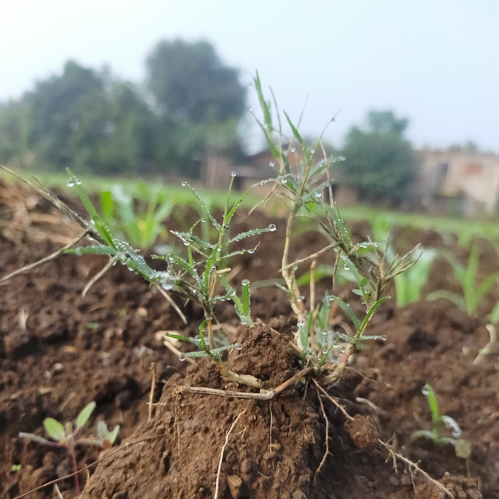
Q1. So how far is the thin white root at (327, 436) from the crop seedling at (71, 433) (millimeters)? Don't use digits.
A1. one hundred fifty-seven millimetres

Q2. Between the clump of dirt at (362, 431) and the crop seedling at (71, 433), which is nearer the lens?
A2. the clump of dirt

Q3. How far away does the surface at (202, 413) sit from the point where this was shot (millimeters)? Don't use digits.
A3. two hundred thirty-one millimetres

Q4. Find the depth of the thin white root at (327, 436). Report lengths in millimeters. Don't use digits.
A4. two hundred twenty-seven millimetres

